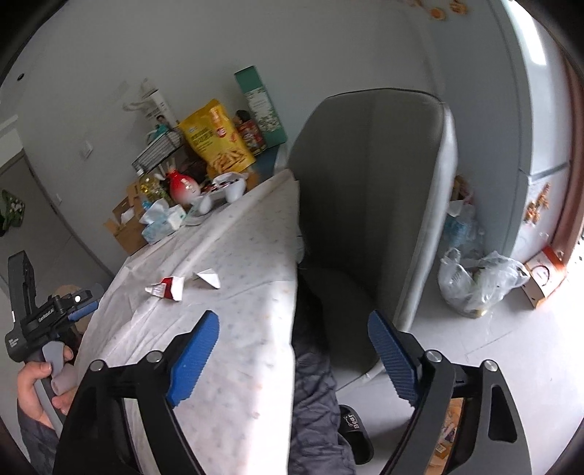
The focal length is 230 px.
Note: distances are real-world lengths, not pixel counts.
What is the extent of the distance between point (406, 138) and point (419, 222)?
0.121 meters

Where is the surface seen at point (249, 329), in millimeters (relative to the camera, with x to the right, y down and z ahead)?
(-51, 95, 255)

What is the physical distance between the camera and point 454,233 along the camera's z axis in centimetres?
71.0

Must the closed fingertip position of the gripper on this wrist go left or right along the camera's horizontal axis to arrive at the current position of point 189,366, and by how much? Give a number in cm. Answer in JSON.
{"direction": "left", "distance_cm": 4.2}

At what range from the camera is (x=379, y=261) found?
0.397 metres

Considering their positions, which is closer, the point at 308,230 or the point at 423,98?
the point at 423,98

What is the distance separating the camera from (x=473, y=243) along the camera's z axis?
2.364ft

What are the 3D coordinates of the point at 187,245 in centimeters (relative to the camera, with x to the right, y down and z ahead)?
(-22.7, -1.1, 45.0)

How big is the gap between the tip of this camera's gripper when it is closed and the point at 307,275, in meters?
0.553

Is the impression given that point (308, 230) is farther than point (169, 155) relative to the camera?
No

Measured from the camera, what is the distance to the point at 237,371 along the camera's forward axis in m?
0.218

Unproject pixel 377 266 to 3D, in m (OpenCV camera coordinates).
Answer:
(0.167, 0.032, 0.418)

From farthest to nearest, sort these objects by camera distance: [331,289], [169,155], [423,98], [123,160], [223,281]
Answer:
[123,160] > [169,155] > [331,289] > [223,281] > [423,98]

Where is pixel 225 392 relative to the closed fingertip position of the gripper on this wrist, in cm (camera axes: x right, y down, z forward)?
(-7.4, 11.9, 7.3)

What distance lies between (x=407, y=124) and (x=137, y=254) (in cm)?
83.1

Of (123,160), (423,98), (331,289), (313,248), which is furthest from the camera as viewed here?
(123,160)

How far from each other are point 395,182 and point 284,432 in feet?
1.064

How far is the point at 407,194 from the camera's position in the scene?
0.231m

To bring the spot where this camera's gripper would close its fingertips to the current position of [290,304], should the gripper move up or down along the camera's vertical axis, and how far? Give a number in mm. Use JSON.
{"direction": "down", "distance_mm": 32}

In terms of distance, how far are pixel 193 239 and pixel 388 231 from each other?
381 millimetres

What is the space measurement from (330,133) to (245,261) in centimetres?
31.9

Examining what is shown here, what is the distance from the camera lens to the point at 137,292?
451 mm

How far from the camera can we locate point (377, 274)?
42.5cm

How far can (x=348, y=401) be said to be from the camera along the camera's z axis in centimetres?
71.1

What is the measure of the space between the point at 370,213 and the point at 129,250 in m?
0.804

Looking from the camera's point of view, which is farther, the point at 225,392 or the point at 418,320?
the point at 418,320

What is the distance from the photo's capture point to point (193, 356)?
80 millimetres
